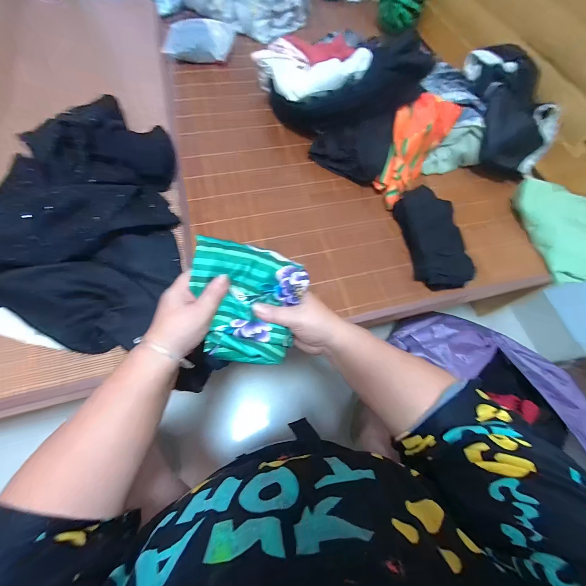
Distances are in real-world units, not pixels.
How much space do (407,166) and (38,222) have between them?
0.658m

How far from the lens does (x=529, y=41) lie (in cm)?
75.5

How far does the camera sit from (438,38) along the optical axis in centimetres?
96.3

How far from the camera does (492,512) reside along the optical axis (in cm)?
18.4

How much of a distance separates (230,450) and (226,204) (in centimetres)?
67.0

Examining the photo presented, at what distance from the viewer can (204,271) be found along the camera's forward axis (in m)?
0.318

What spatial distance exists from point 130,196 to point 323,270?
14.59 inches

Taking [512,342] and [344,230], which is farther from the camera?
[512,342]

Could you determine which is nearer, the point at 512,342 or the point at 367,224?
the point at 367,224

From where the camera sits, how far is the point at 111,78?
642 mm

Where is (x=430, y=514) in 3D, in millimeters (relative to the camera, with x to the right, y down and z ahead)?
(103, 166, 200)

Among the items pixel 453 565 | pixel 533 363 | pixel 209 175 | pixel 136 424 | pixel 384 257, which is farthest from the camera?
pixel 533 363

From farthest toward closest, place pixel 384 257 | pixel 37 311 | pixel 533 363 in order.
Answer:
pixel 533 363 > pixel 384 257 > pixel 37 311

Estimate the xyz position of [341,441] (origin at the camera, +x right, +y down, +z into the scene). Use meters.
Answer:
(0.135, 0.418, 0.750)

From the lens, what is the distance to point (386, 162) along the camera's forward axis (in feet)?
1.854

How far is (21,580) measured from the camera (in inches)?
7.31

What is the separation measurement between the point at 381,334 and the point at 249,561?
0.781m

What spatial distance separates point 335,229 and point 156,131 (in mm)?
451

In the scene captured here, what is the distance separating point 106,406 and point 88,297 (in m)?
0.201

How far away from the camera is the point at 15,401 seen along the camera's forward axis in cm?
50.7

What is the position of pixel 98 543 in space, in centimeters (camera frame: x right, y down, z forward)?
(-16.3, 21.1, 22.4)

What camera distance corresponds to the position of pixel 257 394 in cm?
82.1

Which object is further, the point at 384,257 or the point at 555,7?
the point at 555,7
